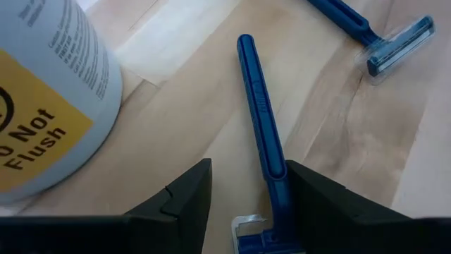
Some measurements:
The TCP must translate sideways to align with the thin blue plastic razor near 276,240, by 1.0 centimeters to the right.
The gripper-frame vertical offset from the gripper line to the thin blue plastic razor near 276,240 comes out to 1.9 centimeters down.
